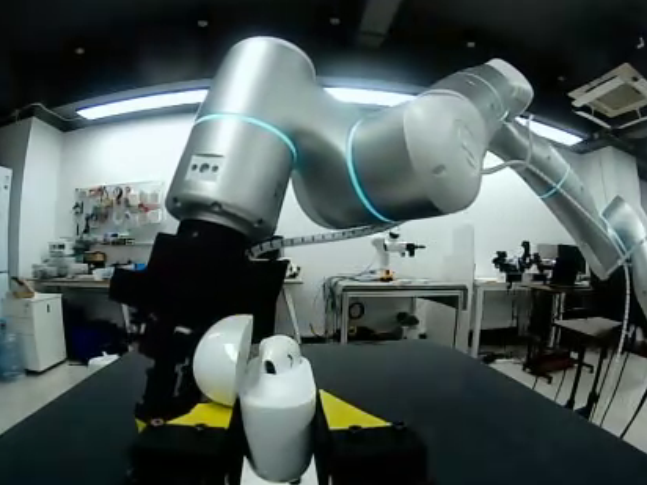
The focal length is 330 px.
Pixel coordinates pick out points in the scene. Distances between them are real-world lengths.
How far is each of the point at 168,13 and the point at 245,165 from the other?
10.640 feet

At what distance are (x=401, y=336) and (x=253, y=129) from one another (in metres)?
3.067

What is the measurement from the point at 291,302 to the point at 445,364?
2594mm

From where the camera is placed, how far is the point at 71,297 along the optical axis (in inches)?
102.34

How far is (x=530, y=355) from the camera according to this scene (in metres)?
2.409

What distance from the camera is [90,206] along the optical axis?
293.1 cm

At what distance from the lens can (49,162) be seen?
2.737m

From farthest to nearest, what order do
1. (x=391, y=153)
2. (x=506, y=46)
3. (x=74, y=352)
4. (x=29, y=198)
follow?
1. (x=506, y=46)
2. (x=29, y=198)
3. (x=74, y=352)
4. (x=391, y=153)

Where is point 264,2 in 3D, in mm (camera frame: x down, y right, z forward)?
(-2204, -450, 2402)

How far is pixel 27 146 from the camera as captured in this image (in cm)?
232.8

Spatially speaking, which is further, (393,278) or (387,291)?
(393,278)

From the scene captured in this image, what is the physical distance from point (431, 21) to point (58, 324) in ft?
14.588

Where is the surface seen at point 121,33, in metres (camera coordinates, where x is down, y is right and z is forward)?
(-2.167, -1.904, 2.367)

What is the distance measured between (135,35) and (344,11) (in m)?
2.054

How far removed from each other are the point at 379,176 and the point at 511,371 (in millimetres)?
2931

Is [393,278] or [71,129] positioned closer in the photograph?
[393,278]

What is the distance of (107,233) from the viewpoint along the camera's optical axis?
292.6 centimetres

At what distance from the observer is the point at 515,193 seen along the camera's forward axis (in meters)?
3.467

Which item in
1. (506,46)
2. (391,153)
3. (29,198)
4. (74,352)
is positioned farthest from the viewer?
(506,46)

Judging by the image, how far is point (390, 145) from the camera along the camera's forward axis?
0.246 metres

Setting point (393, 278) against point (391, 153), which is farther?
point (393, 278)

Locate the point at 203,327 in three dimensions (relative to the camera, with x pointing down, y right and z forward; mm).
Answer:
(59, -83, 215)

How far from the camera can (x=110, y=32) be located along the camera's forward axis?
2295 mm
